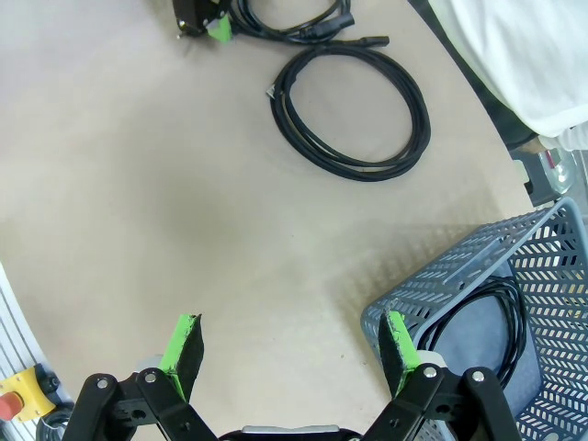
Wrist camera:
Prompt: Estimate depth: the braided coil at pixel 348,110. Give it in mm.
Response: About 332 millimetres.

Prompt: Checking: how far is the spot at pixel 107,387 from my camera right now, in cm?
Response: About 7.8 centimetres.

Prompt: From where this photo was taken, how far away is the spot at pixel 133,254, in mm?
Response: About 288 millimetres.

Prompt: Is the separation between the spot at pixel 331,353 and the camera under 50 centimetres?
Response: Yes.

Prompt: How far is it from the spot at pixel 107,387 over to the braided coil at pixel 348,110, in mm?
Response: About 325 millimetres.

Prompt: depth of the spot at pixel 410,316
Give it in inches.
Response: About 9.0 inches.

